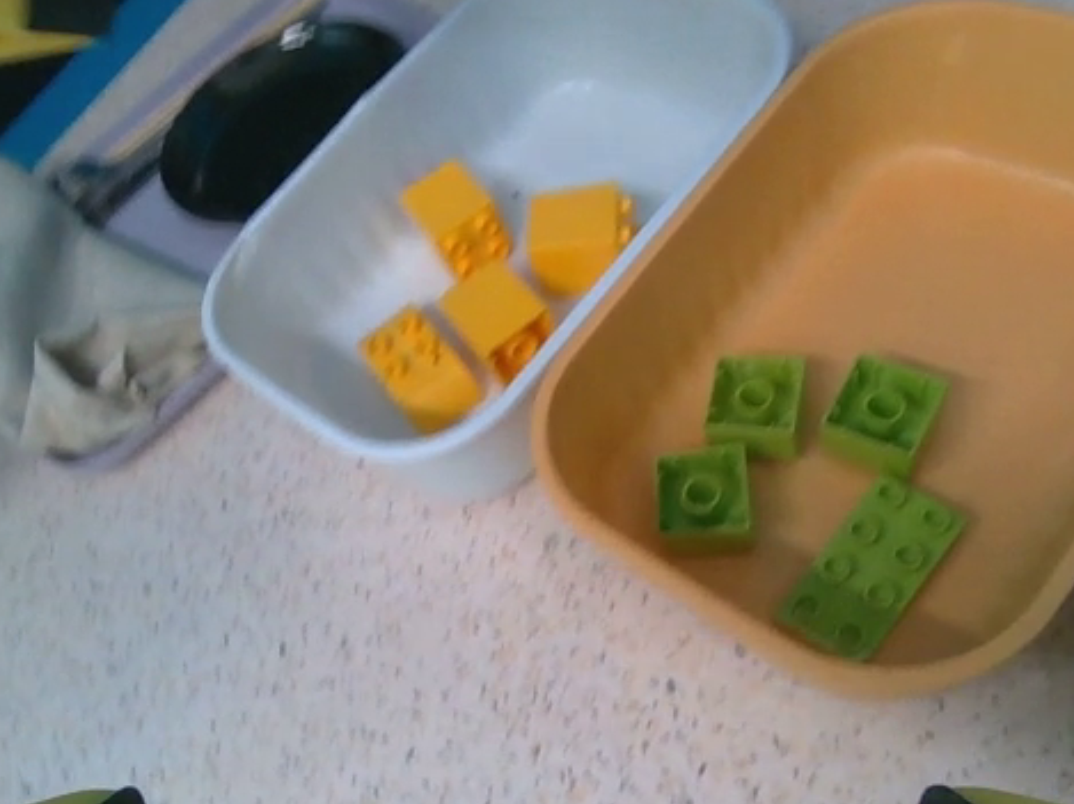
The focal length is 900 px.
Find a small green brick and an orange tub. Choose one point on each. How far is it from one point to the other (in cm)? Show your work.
Small green brick: pixel (704, 498), depth ≈ 31.3 cm
Orange tub: pixel (988, 193), depth ≈ 35.1 cm
Offset across the image ≈ 17.1 cm
Depth offset = 35.1 - 31.3 = 3.8 cm
Distance = sqrt(offset across the image^2 + depth offset^2) = sqrt(17.1^2 + 3.8^2) = 17.5 cm
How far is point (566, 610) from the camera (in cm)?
33.2
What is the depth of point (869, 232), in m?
0.360
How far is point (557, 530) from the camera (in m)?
0.348
